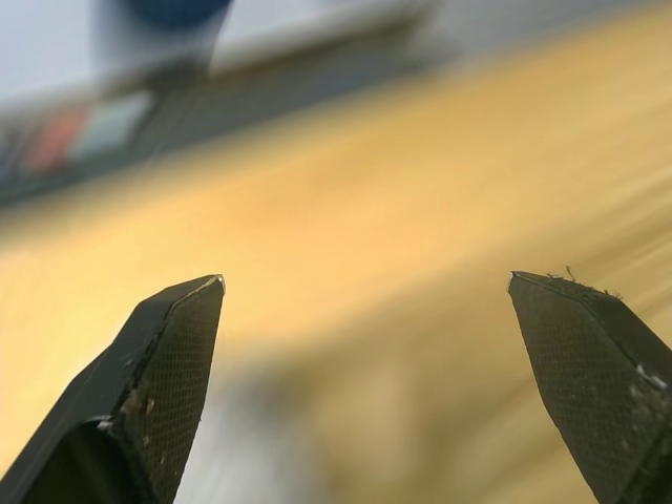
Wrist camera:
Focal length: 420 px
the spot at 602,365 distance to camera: 0.068 metres
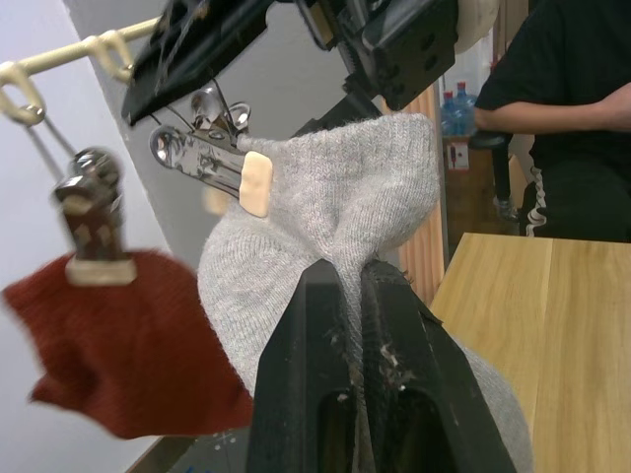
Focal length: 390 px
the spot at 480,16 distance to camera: 0.129 metres
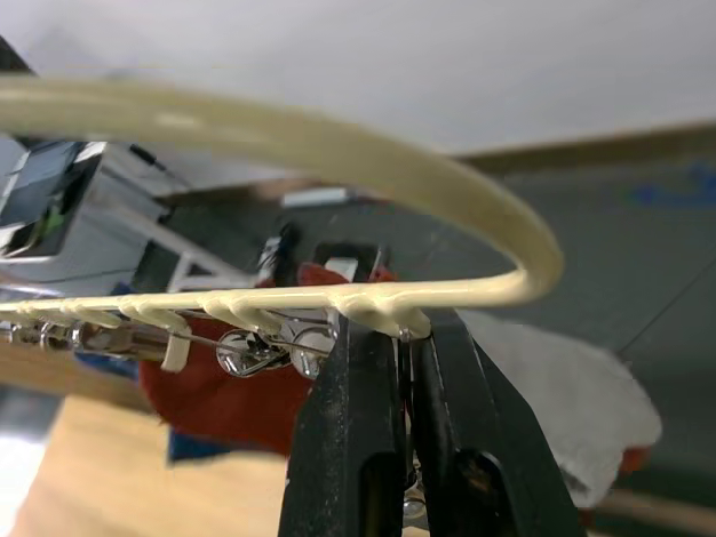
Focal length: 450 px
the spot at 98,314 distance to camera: 0.108 metres
